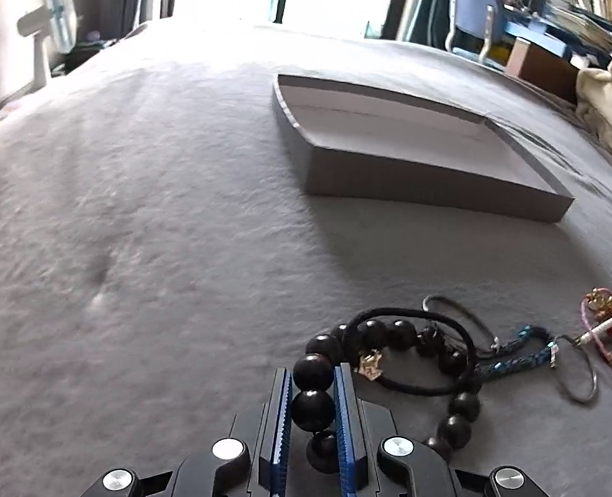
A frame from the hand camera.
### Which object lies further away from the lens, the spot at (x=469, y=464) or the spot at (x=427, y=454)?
The spot at (x=469, y=464) is more distant.

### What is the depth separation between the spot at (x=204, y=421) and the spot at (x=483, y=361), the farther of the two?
4.8 cm behind.

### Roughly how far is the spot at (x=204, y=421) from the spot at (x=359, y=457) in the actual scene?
About 6.8 cm apart.

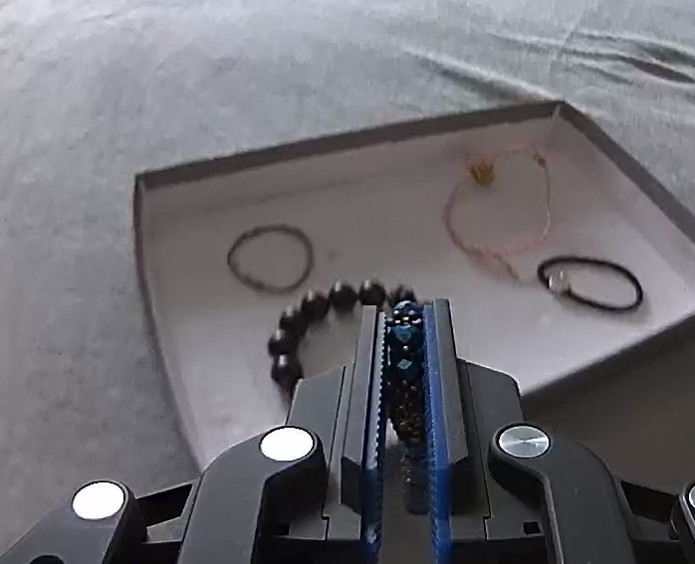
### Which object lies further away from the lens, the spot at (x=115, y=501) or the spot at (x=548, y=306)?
The spot at (x=548, y=306) is more distant.

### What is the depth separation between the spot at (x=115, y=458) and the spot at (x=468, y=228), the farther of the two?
11.1 cm behind.

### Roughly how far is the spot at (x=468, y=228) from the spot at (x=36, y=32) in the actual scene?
About 46.0 cm apart.

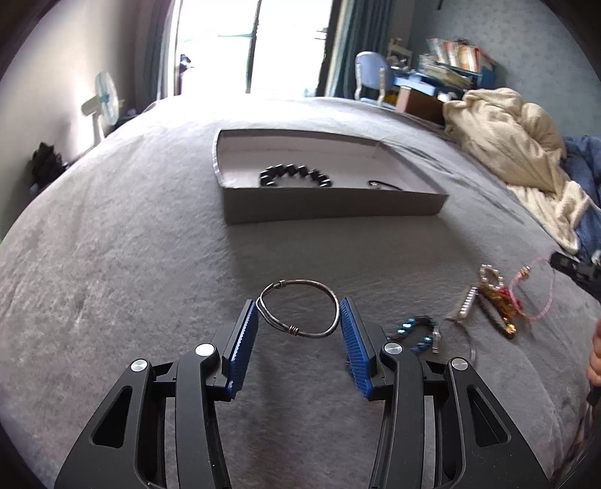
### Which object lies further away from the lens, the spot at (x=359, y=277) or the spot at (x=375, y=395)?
The spot at (x=359, y=277) is more distant.

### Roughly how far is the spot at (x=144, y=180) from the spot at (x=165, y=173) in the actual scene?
About 3.1 cm apart.

